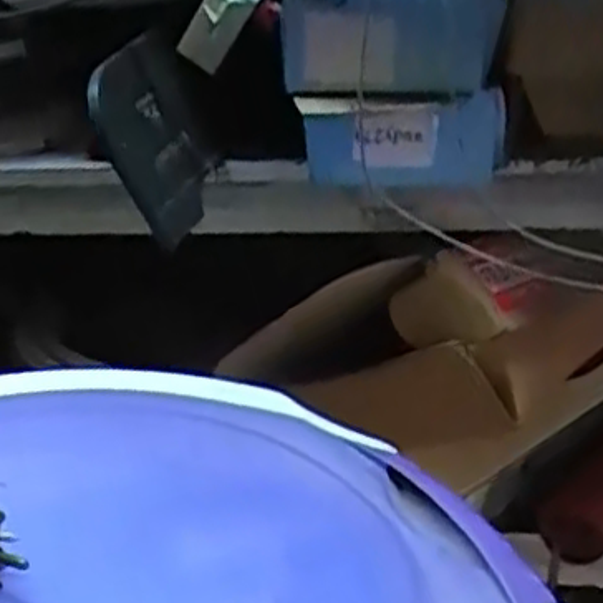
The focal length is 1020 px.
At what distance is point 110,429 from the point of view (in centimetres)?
49.3

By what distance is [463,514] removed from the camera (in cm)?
49.2

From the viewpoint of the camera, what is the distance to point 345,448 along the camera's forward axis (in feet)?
1.687

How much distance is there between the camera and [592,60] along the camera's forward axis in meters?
0.612

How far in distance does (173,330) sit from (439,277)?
0.274 m

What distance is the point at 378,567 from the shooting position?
42.8 centimetres

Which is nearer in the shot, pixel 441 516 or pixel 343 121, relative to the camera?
pixel 441 516

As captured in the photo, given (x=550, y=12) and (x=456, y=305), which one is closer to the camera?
(x=550, y=12)

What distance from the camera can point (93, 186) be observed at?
0.705m

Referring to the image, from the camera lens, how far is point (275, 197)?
0.685m

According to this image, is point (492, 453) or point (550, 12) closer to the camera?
point (550, 12)

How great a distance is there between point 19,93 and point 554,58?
388 mm

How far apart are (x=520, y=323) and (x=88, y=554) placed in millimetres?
346

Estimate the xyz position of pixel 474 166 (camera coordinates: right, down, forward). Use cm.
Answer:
(10.4, -8.0, 63.2)

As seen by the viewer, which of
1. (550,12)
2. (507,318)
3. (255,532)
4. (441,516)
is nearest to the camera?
(255,532)

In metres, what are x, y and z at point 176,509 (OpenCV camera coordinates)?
(-0.053, 0.089, 0.429)

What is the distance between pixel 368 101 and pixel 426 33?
0.064 m

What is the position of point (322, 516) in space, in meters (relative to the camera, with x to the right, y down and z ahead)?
(0.009, 0.096, 0.452)

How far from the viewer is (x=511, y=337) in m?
0.648

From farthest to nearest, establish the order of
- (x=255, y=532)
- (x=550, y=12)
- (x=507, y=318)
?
(x=507, y=318) → (x=550, y=12) → (x=255, y=532)

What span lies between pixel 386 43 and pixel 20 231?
296 millimetres

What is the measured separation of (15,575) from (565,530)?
1.523 ft

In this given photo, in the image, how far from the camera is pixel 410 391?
0.652 meters
